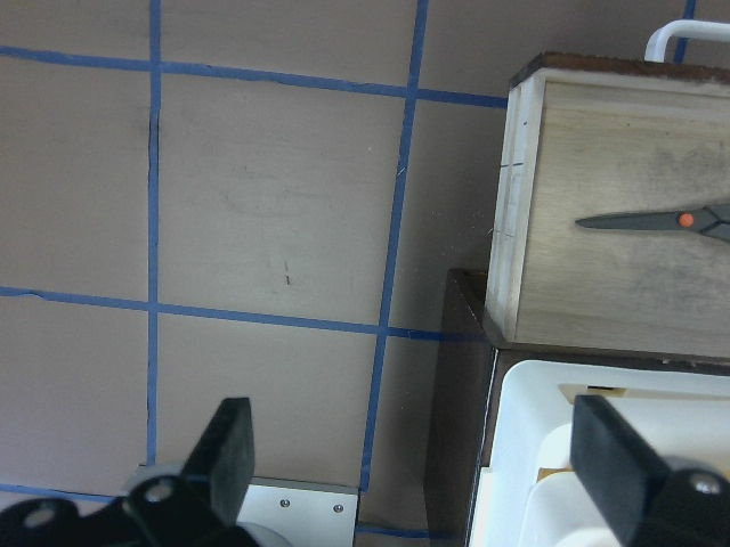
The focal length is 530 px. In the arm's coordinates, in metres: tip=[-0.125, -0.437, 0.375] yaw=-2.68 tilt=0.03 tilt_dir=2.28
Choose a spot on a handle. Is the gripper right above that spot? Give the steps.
Handle: pixel (713, 31)
Where the gripper would land: (391, 220)
Offset right in the picture ≈ 0.211 m
Offset up in the picture ≈ 0.143 m
Picture right, in the arm's axes = (cos(yaw), sin(yaw)) = (cos(-2.68), sin(-2.68)) = (-0.895, -0.445)
Picture up, in the arm's axes = (-sin(yaw), cos(yaw)) = (0.445, -0.895)
Move = offset right × picture right + offset up × picture up = 0.211 × (-0.895, -0.445) + 0.143 × (0.445, -0.895) = (-0.125, -0.222) m
Goal = tip + move = (-0.125, -0.437) + (-0.125, -0.222) = (-0.250, -0.659) m
Length of the move = √((-0.125)² + (-0.222)²) = 0.255 m
Lined up (within 0.02 m)? 0.255 ≥ 0.02, so no
